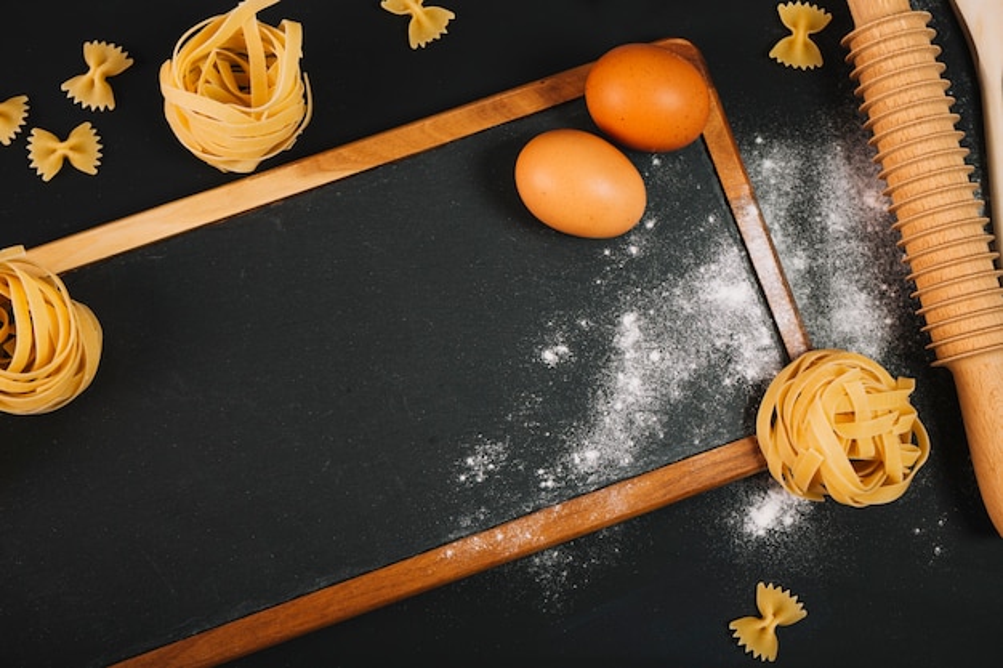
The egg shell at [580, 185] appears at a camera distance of 59.4 cm.
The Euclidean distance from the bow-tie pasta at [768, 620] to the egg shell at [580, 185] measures 20.7 cm.
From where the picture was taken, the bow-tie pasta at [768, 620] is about 64.3 cm away.
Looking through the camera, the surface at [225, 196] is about 63.2 cm away.
